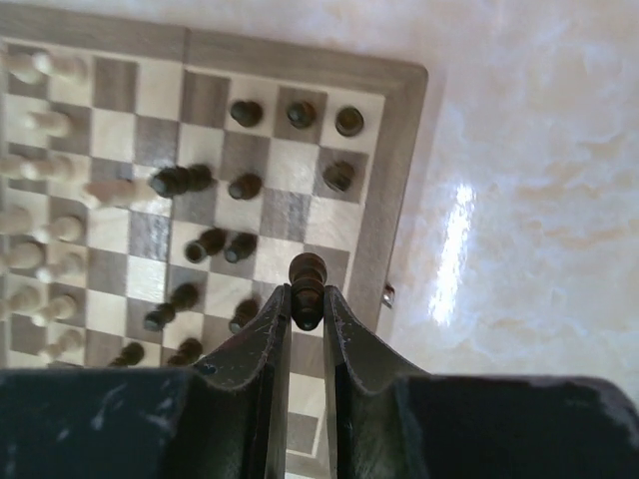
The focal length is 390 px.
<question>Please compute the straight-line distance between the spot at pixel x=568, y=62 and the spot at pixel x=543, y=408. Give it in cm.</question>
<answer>27.2 centimetres</answer>
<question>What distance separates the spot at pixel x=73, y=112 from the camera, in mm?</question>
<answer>247 millimetres</answer>
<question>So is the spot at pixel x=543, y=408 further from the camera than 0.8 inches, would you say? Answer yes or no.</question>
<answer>yes</answer>
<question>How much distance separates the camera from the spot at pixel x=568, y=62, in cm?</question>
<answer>23.5 centimetres</answer>
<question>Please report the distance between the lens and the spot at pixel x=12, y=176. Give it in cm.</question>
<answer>24.8 centimetres</answer>
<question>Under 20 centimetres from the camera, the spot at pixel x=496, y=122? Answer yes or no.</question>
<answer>no</answer>
